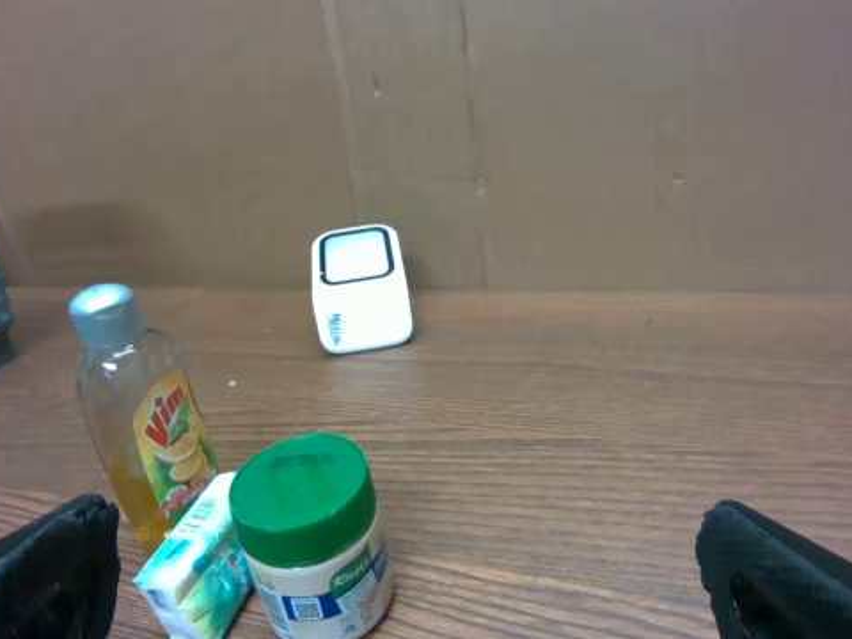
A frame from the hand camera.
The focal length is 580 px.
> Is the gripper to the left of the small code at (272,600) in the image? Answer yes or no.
No.
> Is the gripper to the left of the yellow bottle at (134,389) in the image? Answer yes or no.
No.
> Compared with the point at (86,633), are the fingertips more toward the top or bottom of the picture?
Top.
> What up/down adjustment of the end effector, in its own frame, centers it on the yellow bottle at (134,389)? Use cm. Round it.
Down by 9 cm.
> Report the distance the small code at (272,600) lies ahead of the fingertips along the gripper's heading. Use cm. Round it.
12 cm.
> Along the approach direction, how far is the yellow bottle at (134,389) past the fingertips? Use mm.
187 mm.
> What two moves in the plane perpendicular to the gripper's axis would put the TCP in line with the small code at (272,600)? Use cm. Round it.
Left by 7 cm and down by 16 cm.
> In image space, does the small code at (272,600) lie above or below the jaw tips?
Below.
